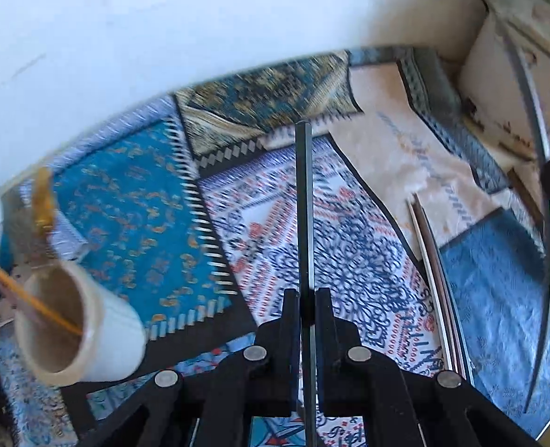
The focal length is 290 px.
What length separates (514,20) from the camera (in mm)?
215

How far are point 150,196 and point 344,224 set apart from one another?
216 mm

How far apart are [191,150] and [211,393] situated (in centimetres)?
31.6

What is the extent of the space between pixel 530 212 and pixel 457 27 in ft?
1.130

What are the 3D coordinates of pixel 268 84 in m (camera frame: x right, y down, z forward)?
(-0.012, -0.178, 0.339)

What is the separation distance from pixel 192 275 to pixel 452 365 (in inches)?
10.57

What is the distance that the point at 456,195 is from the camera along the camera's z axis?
31.1 cm

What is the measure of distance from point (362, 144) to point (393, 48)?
0.188 metres

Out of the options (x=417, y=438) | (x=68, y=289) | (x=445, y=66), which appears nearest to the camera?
(x=417, y=438)

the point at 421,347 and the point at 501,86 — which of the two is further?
the point at 501,86

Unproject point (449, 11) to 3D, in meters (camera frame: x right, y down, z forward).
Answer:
(0.273, -0.355, 0.310)

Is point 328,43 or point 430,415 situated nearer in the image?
point 430,415

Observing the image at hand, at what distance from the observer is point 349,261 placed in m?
0.273

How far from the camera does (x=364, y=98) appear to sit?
39.0 centimetres

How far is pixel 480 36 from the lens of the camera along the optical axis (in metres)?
0.307

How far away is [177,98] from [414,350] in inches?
14.62

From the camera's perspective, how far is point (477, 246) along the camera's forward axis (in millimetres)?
279

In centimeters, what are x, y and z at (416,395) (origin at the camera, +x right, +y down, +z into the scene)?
(3.7, 4.8, 6.1)

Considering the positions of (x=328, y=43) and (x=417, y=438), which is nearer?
(x=417, y=438)

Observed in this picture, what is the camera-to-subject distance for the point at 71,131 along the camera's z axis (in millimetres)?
278

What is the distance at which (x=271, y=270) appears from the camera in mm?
268

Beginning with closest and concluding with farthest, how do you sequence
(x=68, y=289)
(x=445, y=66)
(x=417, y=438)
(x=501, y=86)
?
(x=417, y=438)
(x=68, y=289)
(x=501, y=86)
(x=445, y=66)

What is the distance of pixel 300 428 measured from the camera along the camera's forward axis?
19.8 cm
